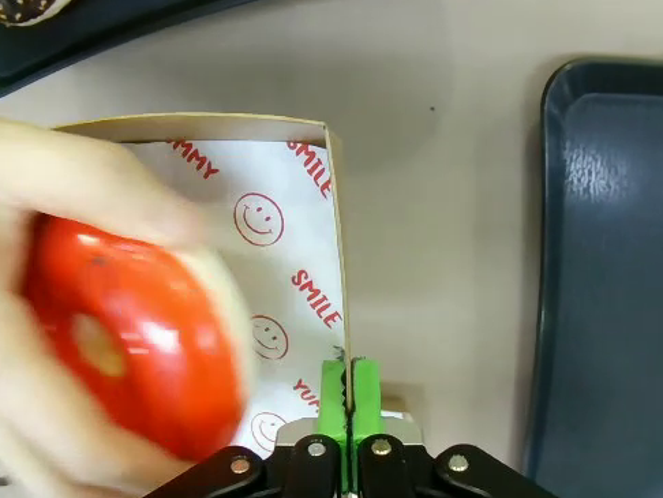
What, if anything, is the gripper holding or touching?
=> The edge of the paper-lined box
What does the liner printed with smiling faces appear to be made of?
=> Thin paper
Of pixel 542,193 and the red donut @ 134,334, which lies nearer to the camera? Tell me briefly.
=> The red donut @ 134,334.
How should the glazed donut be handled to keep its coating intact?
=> It should be held gently by its sides, avoiding contact with the glaze.
